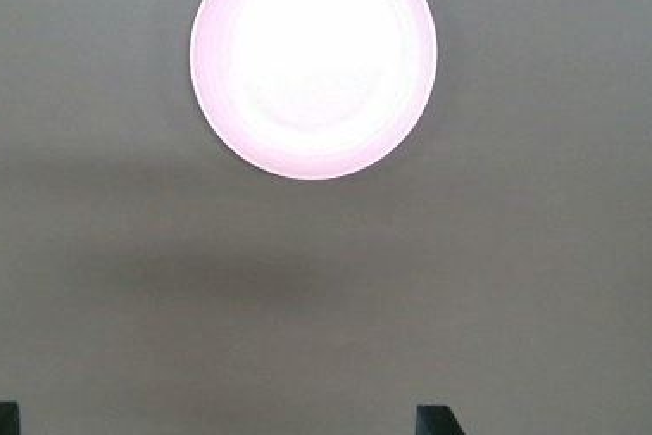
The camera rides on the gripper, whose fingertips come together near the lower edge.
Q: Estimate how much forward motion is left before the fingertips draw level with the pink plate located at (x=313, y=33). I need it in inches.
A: 15.6 in
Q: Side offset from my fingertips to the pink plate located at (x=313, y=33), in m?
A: Right 0.051 m
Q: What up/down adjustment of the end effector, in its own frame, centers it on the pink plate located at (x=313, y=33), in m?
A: Up 0.136 m
